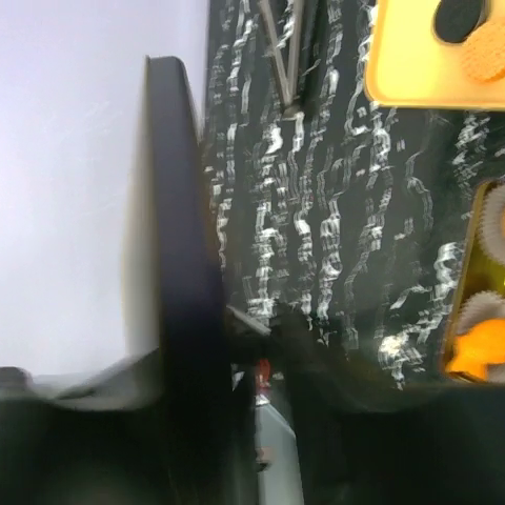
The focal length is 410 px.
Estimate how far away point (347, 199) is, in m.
0.498
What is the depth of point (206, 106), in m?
0.774
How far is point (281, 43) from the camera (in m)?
0.577
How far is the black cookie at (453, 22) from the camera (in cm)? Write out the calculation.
True size ≈ 4.2 cm
Edges: (435, 22), (483, 22)
Size in pixels = 483 − 435 = 48 px
Distance = focal length × true size / size in pixels = 410 × 4.2 / 48 = 35.9 cm
